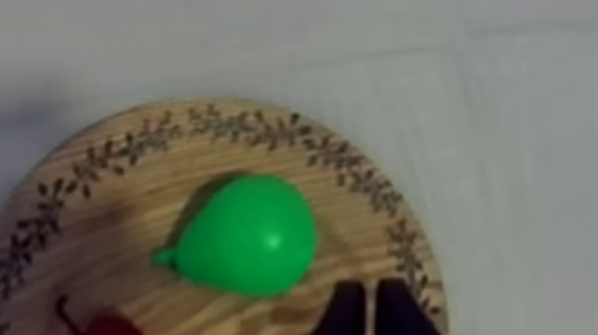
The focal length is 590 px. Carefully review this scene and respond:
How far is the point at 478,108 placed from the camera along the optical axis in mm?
455

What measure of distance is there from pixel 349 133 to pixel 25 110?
8.84 inches

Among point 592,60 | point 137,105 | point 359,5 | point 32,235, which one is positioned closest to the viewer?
point 32,235

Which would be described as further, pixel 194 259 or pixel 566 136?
pixel 566 136

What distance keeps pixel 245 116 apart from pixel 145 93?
0.069m

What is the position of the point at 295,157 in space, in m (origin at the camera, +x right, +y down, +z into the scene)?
(-0.002, -0.007, 0.392)

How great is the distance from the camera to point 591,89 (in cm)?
49.9

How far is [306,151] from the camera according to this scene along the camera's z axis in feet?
1.296

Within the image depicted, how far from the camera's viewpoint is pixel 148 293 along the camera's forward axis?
1.175ft

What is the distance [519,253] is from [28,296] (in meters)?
0.365

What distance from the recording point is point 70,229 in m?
0.342

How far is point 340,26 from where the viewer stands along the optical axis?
42.9cm

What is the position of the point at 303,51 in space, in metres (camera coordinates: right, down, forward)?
(0.003, -0.083, 0.417)

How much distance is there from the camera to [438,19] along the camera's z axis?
45.7 cm

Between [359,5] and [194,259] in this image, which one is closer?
[194,259]

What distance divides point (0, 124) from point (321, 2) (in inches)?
9.59

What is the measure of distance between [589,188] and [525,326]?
0.464ft

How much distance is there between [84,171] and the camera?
34.7 centimetres

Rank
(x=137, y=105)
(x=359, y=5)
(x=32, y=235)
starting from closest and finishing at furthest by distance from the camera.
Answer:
(x=32, y=235)
(x=137, y=105)
(x=359, y=5)

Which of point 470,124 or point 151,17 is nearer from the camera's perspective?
point 151,17

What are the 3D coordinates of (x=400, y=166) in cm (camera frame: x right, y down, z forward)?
(7.4, -0.1, 42.7)

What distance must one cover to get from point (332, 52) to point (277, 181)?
0.423 feet

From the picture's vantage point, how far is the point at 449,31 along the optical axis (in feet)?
1.505
